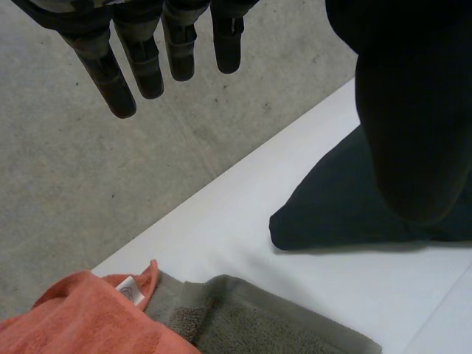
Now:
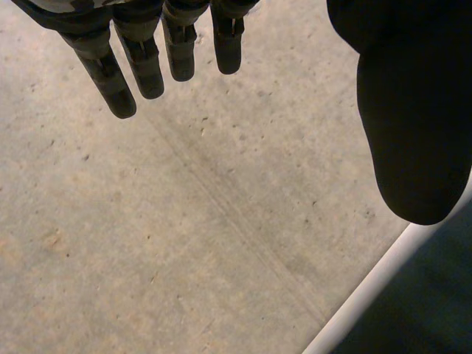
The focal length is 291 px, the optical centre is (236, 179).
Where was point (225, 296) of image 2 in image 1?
[140, 144]
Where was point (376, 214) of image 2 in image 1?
[272, 108]
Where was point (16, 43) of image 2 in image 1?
out of view
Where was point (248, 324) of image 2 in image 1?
[156, 167]
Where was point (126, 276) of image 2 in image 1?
[55, 112]
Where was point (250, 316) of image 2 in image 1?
[158, 162]
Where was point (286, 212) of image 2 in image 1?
[200, 89]
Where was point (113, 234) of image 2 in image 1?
[43, 74]
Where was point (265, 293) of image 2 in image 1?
[172, 148]
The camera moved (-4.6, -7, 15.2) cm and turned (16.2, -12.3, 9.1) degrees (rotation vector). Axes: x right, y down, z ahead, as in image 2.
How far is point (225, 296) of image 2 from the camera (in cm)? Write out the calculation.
Match in image 1: (140, 144)
Lens distortion: small
Corrected for the turn = (140, 144) rotated by (-16.2, 12.3, -9.1) degrees = (207, 237)
Shift in y = 237 - 296 = -59 px
Pixels from centre = 237 - 179 = 58 px
Depth = (focal length * move down - pixels from centre * move ahead) / shift = (291 * (-7) - 58 * 15.2) / (-59) = (-2037 - 881.6) / (-59) = -2918.6 / (-59) = 49.5 cm
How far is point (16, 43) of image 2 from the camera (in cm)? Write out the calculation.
Match in image 1: out of view, so can't triangulate
Depth by eye ~ 50.6 cm
